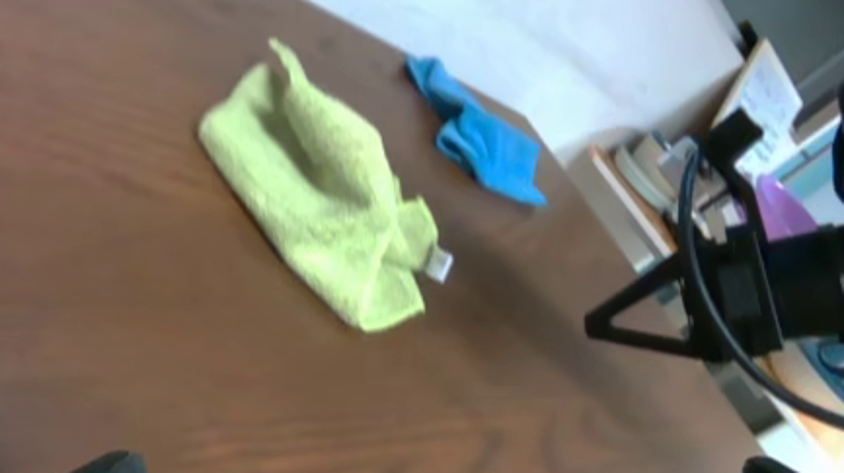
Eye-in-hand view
[request] Not the length, the width: how wide is the lime-green microfiber cloth? A rough figure will do.
[reply] In reality, the lime-green microfiber cloth is 9 cm wide.
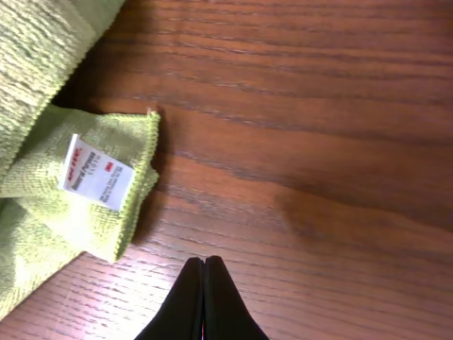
[request] Not the length, the width: how wide is the small white tag? A rough figure will do.
[reply] In reality, the small white tag is 2 cm wide.
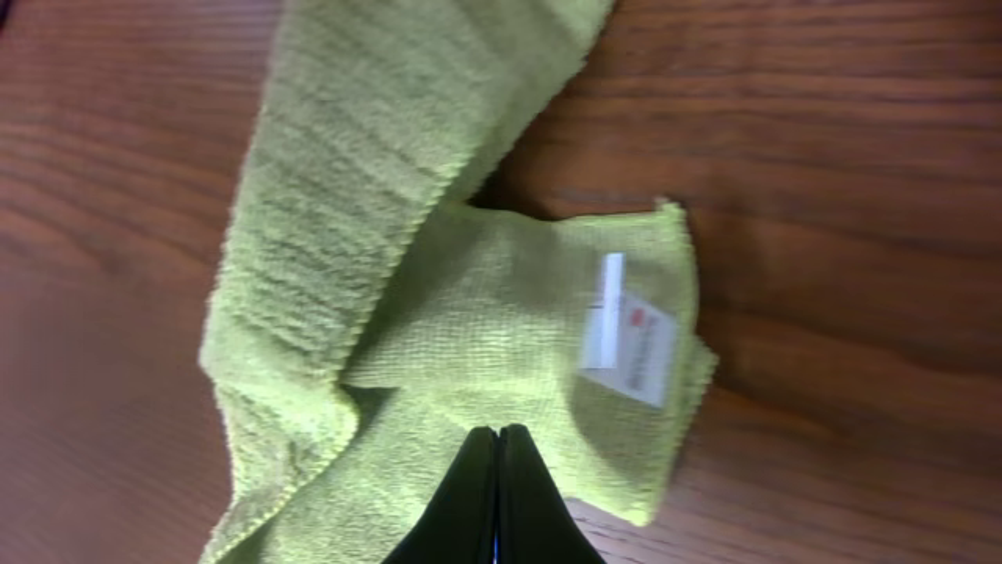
[request] Not the length, the width: how wide is the small white printed tag at pixel (634, 376)? A rough figure will do.
[reply] In reality, the small white printed tag at pixel (634, 376) is 2 cm wide.
